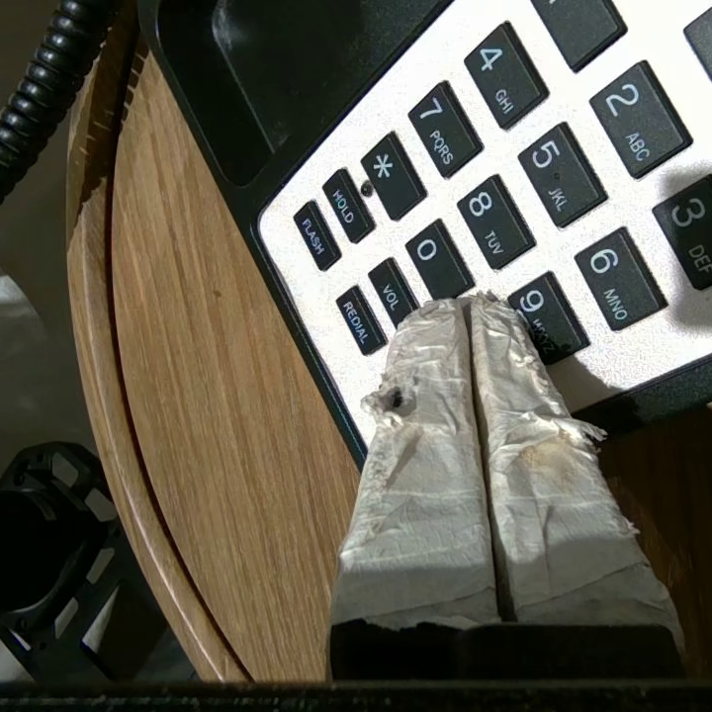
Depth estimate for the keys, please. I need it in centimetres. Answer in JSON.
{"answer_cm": 10.7}

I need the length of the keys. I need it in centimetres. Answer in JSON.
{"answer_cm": 1.5}

